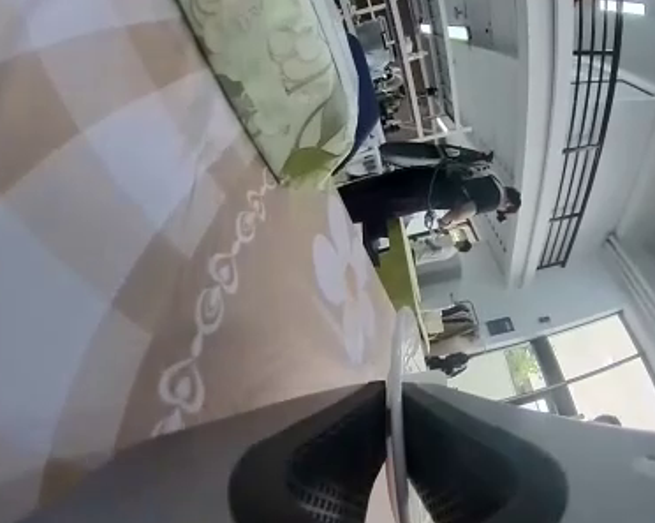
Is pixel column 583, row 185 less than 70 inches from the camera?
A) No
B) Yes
A)
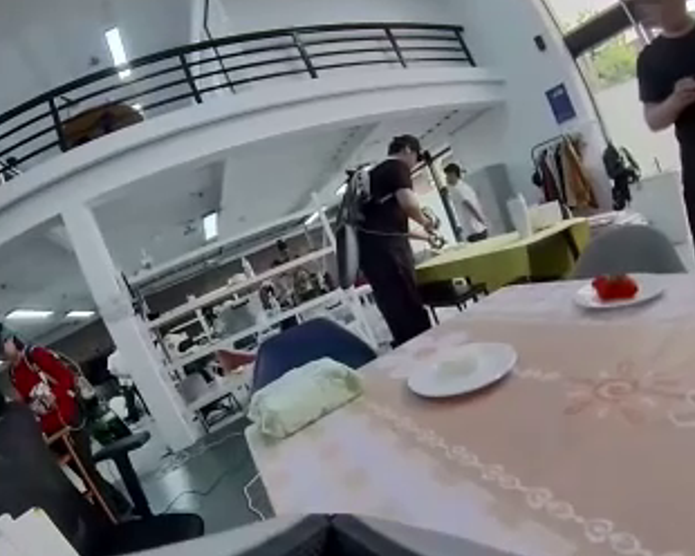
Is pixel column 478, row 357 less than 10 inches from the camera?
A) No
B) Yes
A)
